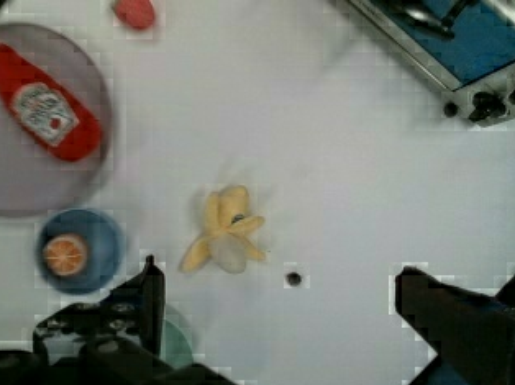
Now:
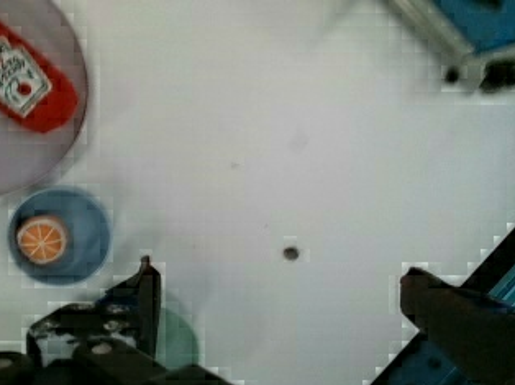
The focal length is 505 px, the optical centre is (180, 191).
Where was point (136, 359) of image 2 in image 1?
on the gripper
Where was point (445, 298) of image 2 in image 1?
on the gripper
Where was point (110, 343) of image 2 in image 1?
on the gripper
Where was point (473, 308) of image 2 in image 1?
on the gripper
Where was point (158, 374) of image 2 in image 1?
on the gripper
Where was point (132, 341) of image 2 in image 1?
on the gripper
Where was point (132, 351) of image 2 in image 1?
on the gripper
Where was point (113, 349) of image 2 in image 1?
on the gripper
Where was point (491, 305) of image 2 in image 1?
on the gripper
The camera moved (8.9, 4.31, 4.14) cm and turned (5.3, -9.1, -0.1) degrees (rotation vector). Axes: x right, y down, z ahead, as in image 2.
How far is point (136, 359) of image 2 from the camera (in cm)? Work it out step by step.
Same point in image 1: it moves with the camera, so can't triangulate
Depth ≈ 9.8 cm
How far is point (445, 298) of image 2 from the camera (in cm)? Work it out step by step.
Same point in image 1: it moves with the camera, so can't triangulate
Depth ≈ 14.6 cm
